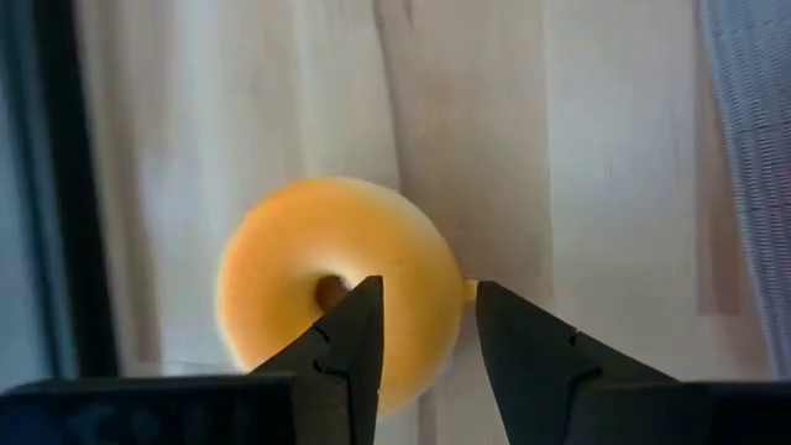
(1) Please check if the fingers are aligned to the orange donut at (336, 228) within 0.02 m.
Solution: no
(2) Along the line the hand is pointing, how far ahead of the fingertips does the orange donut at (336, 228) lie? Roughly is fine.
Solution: around 2 cm
